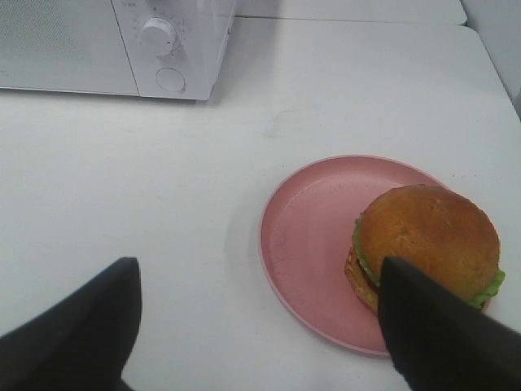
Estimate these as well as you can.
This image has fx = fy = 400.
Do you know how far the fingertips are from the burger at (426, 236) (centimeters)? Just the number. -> 19.5
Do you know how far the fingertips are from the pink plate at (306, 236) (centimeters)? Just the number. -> 29.1
